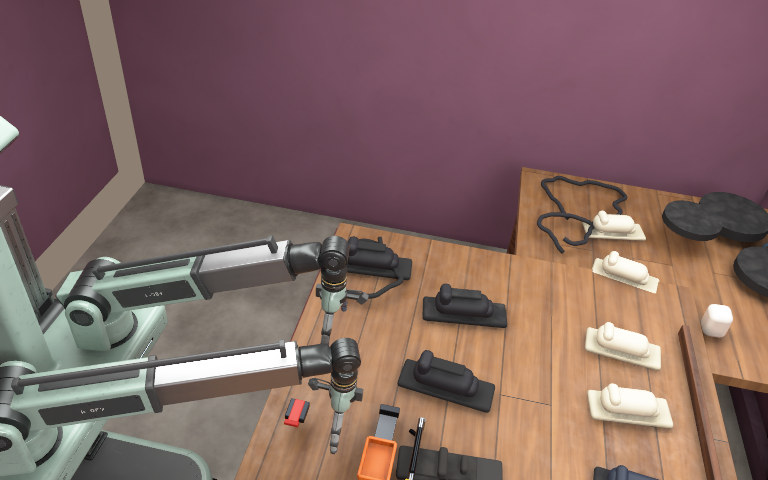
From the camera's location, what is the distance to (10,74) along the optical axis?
105.29 inches

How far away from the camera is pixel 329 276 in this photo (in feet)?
4.775

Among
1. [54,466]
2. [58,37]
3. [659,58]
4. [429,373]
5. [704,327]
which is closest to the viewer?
[54,466]

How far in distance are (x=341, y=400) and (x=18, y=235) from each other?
0.850m

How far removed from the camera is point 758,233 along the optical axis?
7.765 ft

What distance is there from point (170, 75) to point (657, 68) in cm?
219.7

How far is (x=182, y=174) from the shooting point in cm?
350.5

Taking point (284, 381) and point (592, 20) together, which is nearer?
point (284, 381)

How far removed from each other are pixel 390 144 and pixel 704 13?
1415 mm

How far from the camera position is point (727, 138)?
2775 millimetres

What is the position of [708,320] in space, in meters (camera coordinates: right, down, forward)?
(1.003, 0.249, 2.009)

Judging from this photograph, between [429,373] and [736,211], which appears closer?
[429,373]

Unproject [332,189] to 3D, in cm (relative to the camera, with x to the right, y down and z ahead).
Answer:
(-26.7, -26.2, 336.7)

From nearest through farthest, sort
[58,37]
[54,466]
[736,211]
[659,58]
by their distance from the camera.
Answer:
[54,466] < [736,211] < [659,58] < [58,37]

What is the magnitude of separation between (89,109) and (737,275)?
298.8cm

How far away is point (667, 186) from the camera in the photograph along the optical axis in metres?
2.974

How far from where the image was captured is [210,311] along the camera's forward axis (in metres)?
2.906

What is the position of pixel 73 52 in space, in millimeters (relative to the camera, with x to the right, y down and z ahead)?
(-1459, -881, 3054)

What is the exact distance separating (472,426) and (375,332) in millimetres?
403

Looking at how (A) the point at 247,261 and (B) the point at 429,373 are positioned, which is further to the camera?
(B) the point at 429,373

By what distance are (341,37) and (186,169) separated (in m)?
1.195

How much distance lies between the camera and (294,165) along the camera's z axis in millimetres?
3319

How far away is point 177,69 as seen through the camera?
10.170 feet
